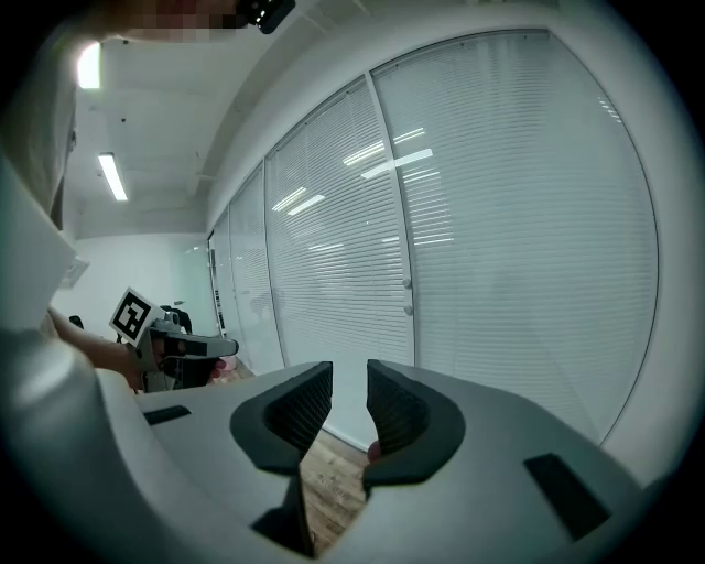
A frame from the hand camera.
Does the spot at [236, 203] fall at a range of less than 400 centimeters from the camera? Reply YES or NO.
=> YES
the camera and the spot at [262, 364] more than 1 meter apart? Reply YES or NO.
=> YES
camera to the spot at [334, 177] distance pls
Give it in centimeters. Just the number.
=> 94
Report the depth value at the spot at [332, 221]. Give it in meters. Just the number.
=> 0.97
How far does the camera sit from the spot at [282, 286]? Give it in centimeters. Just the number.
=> 134
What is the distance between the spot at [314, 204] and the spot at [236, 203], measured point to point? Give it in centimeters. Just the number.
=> 178
